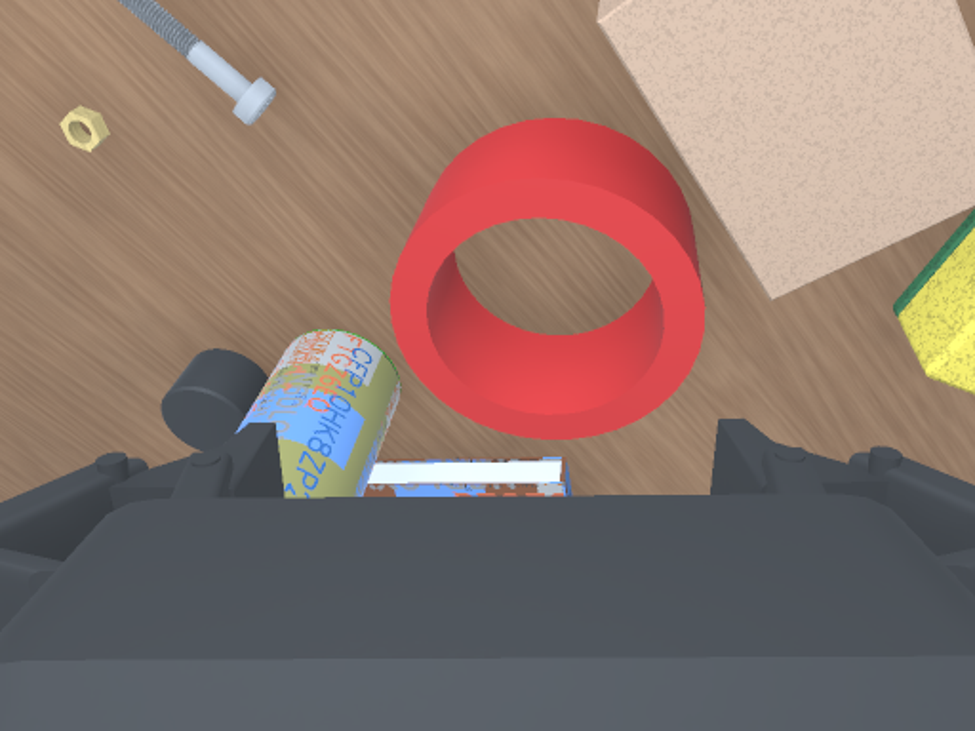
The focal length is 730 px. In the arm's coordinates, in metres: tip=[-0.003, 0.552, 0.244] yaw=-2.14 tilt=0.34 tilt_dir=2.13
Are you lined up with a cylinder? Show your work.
Cylinder: pixel (212, 398)
Going straight down, the gripper lands at: (555, 168)
Offset right in the image ≈ -0.138 m
Offset up in the image ≈ -0.096 m
Image right, in the arm's axes = (cos(yaw), sin(yaw)) = (cos(-2.14), sin(-2.14)) = (-0.539, -0.842)
Image up, in the arm's axes = (-sin(yaw), cos(yaw)) = (0.842, -0.539)
Move = offset right × image right + offset up × image up = -0.138 × (-0.539, -0.842) + (-0.096) × (0.842, -0.539) = (-0.006, 0.168) m
Target = tip + move = (-0.003, 0.552) + (-0.006, 0.168) = (-0.009, 0.720) m
Length of the move = √((-0.006)² + 0.168²) = 0.168 m
Lined up (within 0.02 m)? 0.168 ≥ 0.02, so no
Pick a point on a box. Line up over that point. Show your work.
Box: pixel (810, 118)
Going straight down, the gripper lands at: (555, 168)
Offset right in the image ≈ 0.067 m
Offset up in the image ≈ 0.035 m
Image right, in the arm's axes = (cos(yaw), sin(yaw)) = (cos(-2.14), sin(-2.14)) = (-0.539, -0.842)
Image up, in the arm's axes = (-sin(yaw), cos(yaw)) = (0.842, -0.539)
Move = offset right × image right + offset up × image up = 0.067 × (-0.539, -0.842) + 0.035 × (0.842, -0.539) = (-0.007, -0.075) m
Target = tip + move = (-0.003, 0.552) + (-0.007, -0.075) = (-0.010, 0.477) m
Length of the move = √((-0.007)² + (-0.075)²) = 0.075 m
Lined up already (within 0.02 m)? 0.075 ≥ 0.02, so no
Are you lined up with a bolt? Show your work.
Bolt: pixel (206, 59)
Going straight down, the gripper lands at: (555, 168)
Offset right in the image ≈ -0.113 m
Offset up in the image ≈ 0.036 m
Image right, in the arm's axes = (cos(yaw), sin(yaw)) = (cos(-2.14), sin(-2.14)) = (-0.539, -0.842)
Image up, in the arm's axes = (-sin(yaw), cos(yaw)) = (0.842, -0.539)
Move = offset right × image right + offset up × image up = -0.113 × (-0.539, -0.842) + 0.036 × (0.842, -0.539) = (0.091, 0.076) m
Target = tip + move = (-0.003, 0.552) + (0.091, 0.076) = (0.088, 0.628) m
Length of the move = √(0.091² + 0.076²) = 0.119 m
Lined up (within 0.02 m)? 0.119 ≥ 0.02, so no
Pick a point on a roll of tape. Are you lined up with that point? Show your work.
Roll of tape: pixel (532, 364)
Going straight down, the gripper lands at: (555, 168)
Offset right in the image ≈ -0.005 m
Offset up in the image ≈ -0.071 m
Image right, in the arm's axes = (cos(yaw), sin(yaw)) = (cos(-2.14), sin(-2.14)) = (-0.539, -0.842)
Image up, in the arm's axes = (-sin(yaw), cos(yaw)) = (0.842, -0.539)
Move = offset right × image right + offset up × image up = -0.005 × (-0.539, -0.842) + (-0.071) × (0.842, -0.539) = (-0.057, 0.042) m
Target = tip + move = (-0.003, 0.552) + (-0.057, 0.042) = (-0.060, 0.594) m
Length of the move = √((-0.057)² + 0.042²) = 0.071 m
Lined up (within 0.02 m)? 0.071 ≥ 0.02, so no
